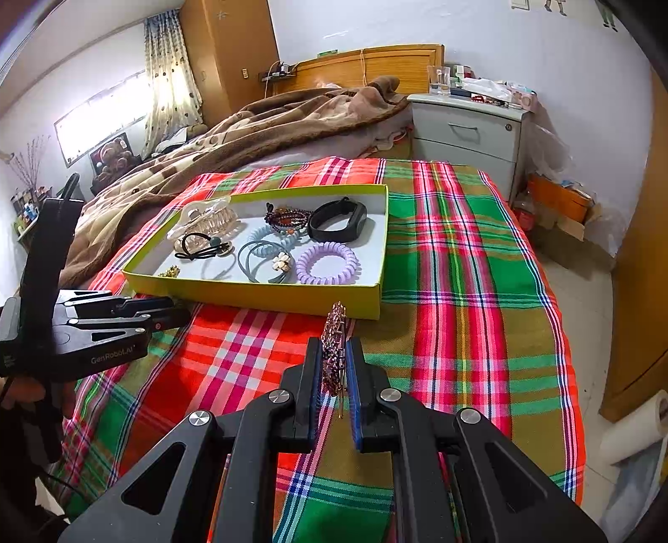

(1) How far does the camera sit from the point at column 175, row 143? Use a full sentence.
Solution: The point at column 175, row 143 sits 1872 millimeters from the camera.
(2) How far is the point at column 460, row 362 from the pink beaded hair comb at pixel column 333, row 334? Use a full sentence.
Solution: The direct distance between the point at column 460, row 362 and the pink beaded hair comb at pixel column 333, row 334 works out to 88 millimeters.
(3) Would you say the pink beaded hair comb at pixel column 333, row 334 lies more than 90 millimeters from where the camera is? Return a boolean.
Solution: True
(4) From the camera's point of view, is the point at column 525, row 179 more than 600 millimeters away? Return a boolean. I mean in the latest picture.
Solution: True
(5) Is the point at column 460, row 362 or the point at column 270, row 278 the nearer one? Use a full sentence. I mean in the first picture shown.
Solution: In the comparison between the point at column 460, row 362 and the point at column 270, row 278, the closer to the camera is the point at column 460, row 362.
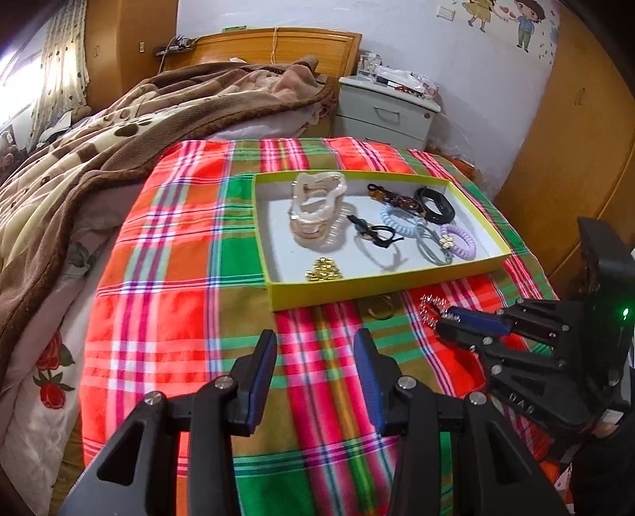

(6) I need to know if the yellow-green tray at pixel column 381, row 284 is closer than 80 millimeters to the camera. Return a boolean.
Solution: False
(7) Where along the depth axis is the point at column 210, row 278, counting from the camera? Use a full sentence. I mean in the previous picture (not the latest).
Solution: The scene depth at the point at column 210, row 278 is 235 millimeters.
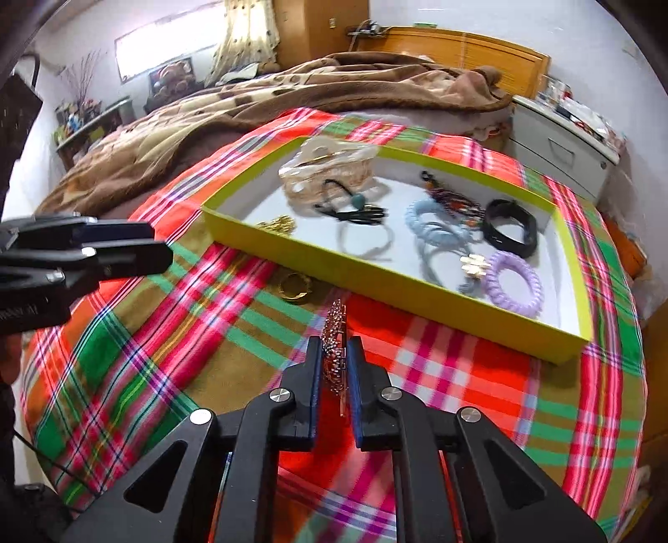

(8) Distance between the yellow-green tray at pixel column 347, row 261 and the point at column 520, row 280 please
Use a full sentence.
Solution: distance from the yellow-green tray at pixel column 347, row 261 to the point at column 520, row 280 is roughly 133 millimeters
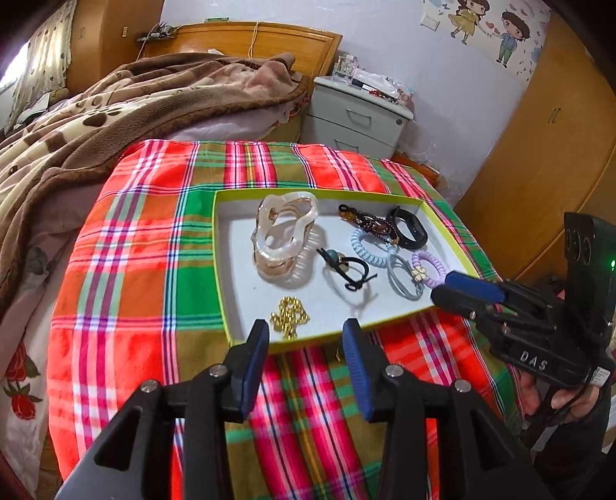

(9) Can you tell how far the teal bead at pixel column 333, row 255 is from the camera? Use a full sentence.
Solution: From the lens, the teal bead at pixel column 333, row 255 is about 213 millimeters away.
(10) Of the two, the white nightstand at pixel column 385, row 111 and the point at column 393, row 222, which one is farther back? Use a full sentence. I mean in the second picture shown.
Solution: Of the pair the white nightstand at pixel column 385, row 111 and the point at column 393, row 222, the one farther out is the white nightstand at pixel column 385, row 111.
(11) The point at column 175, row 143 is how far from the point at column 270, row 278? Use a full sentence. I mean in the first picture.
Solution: The point at column 175, row 143 lies at a distance from the point at column 270, row 278 of about 2501 millimeters.
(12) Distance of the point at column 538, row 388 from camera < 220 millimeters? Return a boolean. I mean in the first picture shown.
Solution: True
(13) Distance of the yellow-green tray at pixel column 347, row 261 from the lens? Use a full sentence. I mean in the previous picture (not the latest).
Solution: Seen from the camera, the yellow-green tray at pixel column 347, row 261 lies at a depth of 134 millimeters.
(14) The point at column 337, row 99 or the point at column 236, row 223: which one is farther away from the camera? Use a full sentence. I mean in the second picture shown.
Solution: In terms of distance to the camera, between the point at column 337, row 99 and the point at column 236, row 223 the larger belongs to the point at column 337, row 99.
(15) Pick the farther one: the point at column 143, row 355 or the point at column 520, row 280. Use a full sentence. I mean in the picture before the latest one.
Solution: When the point at column 143, row 355 and the point at column 520, row 280 are compared by camera distance, the farther is the point at column 520, row 280.
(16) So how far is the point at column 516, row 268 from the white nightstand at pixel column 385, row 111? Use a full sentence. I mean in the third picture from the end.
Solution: The straight-line distance between the point at column 516, row 268 and the white nightstand at pixel column 385, row 111 is 797 millimeters.
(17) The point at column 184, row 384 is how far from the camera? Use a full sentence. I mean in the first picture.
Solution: The distance between the lens and the point at column 184, row 384 is 153 millimeters.
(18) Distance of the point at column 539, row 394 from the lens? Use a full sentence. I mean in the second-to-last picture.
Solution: The point at column 539, row 394 is at a depth of 106 millimeters.
